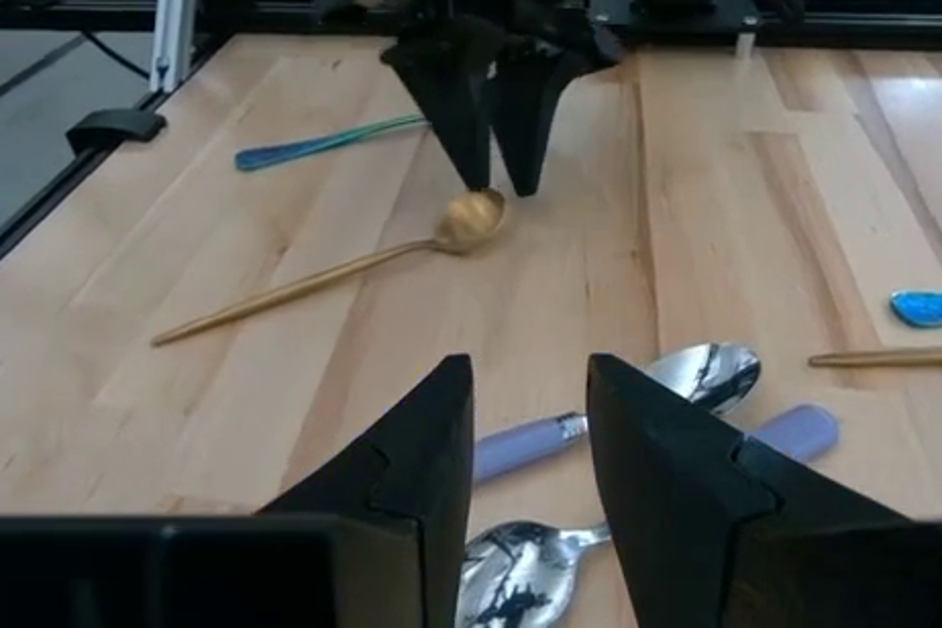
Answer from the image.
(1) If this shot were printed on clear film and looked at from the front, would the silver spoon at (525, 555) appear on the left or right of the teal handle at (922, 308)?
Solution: left
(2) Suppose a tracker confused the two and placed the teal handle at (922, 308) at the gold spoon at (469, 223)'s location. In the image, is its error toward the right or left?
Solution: left
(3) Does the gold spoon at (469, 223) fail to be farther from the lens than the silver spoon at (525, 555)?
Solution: no
